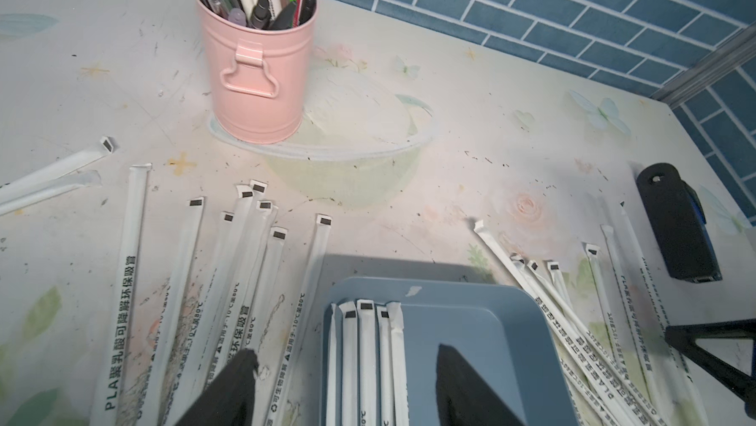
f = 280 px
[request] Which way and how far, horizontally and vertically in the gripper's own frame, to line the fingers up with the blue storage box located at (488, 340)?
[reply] 12.8 cm to the right, then 13.7 cm down.
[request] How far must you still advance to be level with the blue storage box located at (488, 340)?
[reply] 10.6 cm.
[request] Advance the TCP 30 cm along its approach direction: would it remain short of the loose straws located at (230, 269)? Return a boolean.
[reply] False
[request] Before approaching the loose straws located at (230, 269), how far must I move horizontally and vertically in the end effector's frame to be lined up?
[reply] 9.0 cm to the left, then 6.6 cm down.
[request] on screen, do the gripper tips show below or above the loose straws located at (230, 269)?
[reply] Below.
